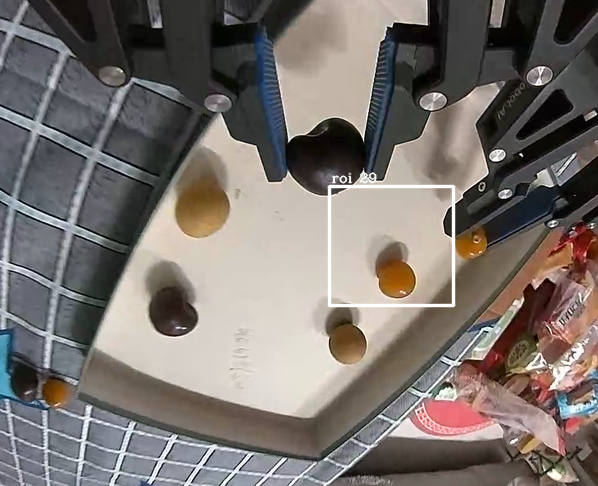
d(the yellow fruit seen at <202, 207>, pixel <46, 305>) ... 13.0 cm.
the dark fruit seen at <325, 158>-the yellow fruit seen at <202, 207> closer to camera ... The dark fruit.
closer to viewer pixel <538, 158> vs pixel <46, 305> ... Pixel <538, 158>.
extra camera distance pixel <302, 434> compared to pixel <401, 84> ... 20.6 cm.
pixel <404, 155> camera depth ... 19.1 cm.
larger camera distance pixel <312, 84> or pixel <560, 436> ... Pixel <560, 436>.
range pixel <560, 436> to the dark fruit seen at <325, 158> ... 67.2 cm.
